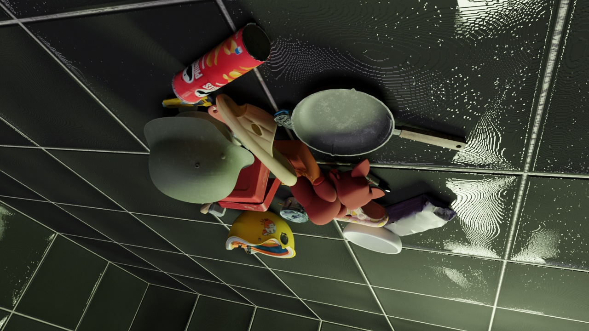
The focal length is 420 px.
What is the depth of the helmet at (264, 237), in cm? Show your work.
Opposite edges: (225, 242), (295, 253)
Physical size parallel to the image plane: about 23.9 cm
Size in the image = sqrt((295 - 225)^2 + (253 - 242)^2) = 71 px
Distance = focal length * physical size / size in the image = 420 * 23.9 / 71 = 141.4 cm
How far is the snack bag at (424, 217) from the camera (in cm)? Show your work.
Opposite edges: (384, 227), (453, 210)
Physical size parallel to the image plane: about 18.8 cm
Size in the image = sqrt((453 - 384)^2 + (227 - 210)^2) = 71 px
Distance = focal length * physical size / size in the image = 420 * 18.8 / 71 = 111.2 cm
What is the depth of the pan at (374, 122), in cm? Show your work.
Opposite edges: (299, 139), (464, 139)
Physical size parallel to the image plane: about 32.9 cm
Size in the image = 464 - 299 = 165 px
Distance = focal length * physical size / size in the image = 420 * 32.9 / 165 = 83.7 cm
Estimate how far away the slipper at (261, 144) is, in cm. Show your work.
Opposite edges: (216, 96), (295, 175)
Physical size parallel to the image plane: about 24.5 cm
Size in the image = sqrt((295 - 216)^2 + (175 - 96)^2) = 112 px
Distance = focal length * physical size / size in the image = 420 * 24.5 / 112 = 91.9 cm
